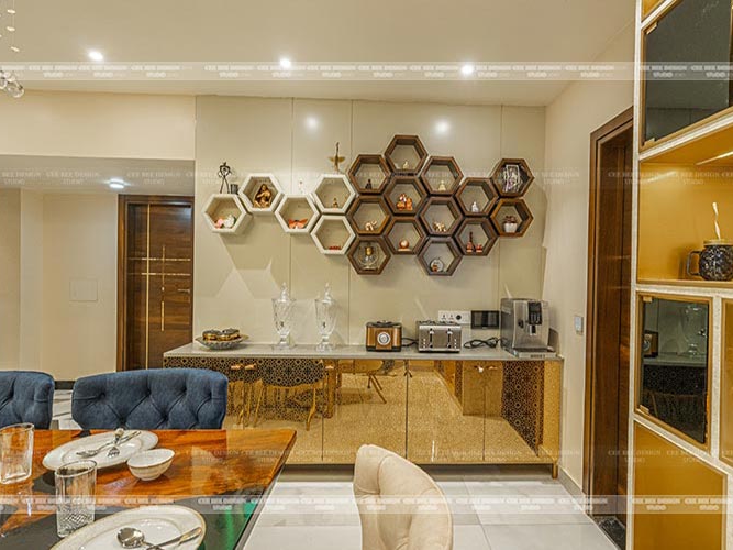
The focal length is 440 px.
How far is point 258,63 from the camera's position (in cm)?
279

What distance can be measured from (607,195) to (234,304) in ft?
8.31

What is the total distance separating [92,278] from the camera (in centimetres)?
451

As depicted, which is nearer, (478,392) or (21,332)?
(478,392)

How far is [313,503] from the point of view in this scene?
2668mm

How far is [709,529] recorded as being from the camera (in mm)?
1278

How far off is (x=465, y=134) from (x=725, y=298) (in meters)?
2.32

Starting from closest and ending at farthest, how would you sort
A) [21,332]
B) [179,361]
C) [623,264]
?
[623,264] < [179,361] < [21,332]

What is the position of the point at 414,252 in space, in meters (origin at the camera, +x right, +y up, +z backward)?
(0.34, 0.16, -3.09)

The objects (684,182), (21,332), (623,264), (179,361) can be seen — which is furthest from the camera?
(21,332)

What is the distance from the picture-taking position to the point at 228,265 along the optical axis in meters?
3.26

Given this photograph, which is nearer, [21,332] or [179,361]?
[179,361]

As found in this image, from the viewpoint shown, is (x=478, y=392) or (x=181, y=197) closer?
(x=478, y=392)

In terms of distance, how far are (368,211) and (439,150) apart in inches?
26.8

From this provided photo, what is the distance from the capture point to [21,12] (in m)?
2.31

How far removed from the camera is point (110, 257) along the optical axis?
450cm

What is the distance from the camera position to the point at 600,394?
7.86 feet

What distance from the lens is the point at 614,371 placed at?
94.6 inches

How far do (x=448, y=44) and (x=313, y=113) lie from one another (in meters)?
1.13

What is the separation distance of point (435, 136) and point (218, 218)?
168cm

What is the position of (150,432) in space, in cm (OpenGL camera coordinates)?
(-77, -56, -164)

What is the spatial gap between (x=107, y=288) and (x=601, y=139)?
4.49 m

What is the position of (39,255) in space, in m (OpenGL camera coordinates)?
(-3.12, 0.18, -4.45)
